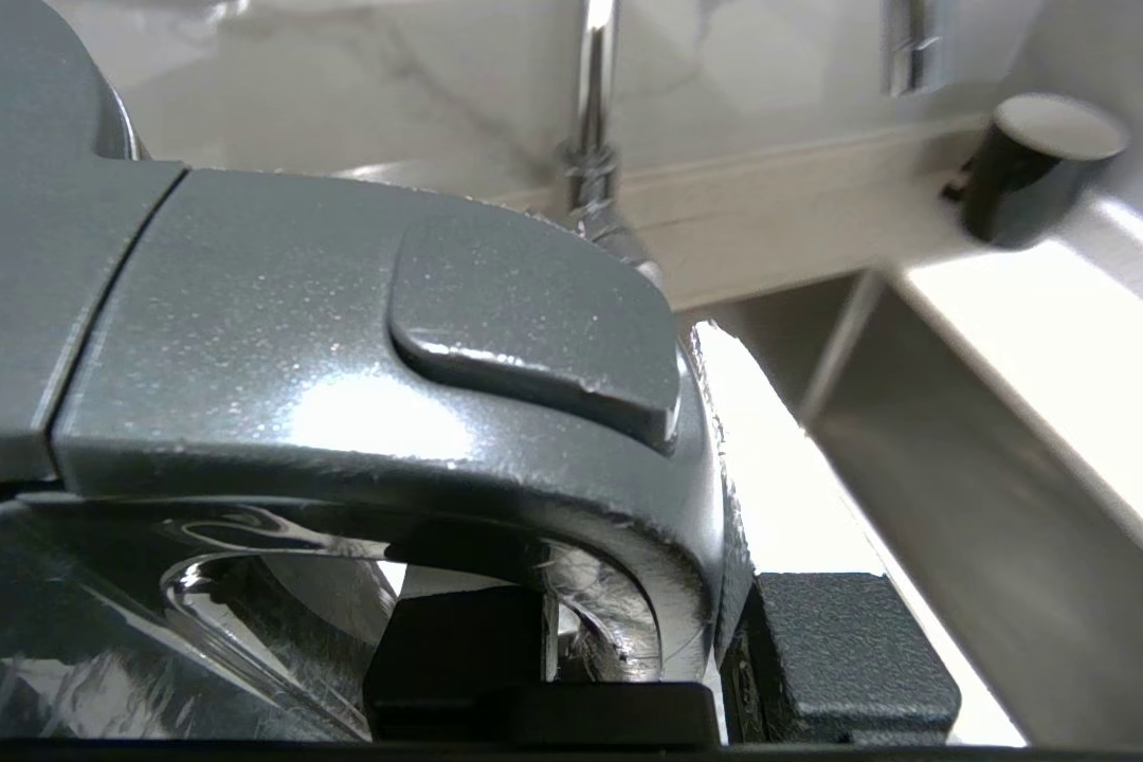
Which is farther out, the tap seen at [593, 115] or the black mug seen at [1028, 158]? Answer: the black mug
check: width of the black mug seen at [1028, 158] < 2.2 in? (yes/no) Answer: no
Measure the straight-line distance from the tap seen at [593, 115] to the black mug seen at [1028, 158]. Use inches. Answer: 13.5 in
